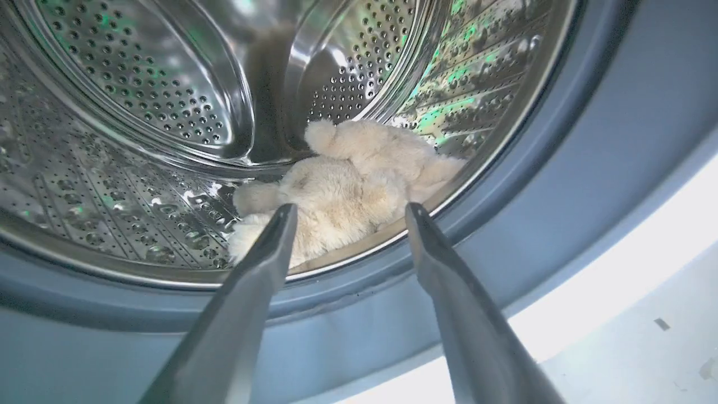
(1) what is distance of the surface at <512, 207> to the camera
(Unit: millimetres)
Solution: Approx. 193 millimetres
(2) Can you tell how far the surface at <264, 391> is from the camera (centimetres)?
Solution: Approx. 15.3 centimetres
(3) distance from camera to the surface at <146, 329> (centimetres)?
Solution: Approx. 14.6 centimetres
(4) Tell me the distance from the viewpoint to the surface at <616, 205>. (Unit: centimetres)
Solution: Approx. 14.2 centimetres
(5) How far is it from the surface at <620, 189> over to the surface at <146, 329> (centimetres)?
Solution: Approx. 26.5 centimetres
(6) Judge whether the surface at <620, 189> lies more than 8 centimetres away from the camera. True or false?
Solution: True
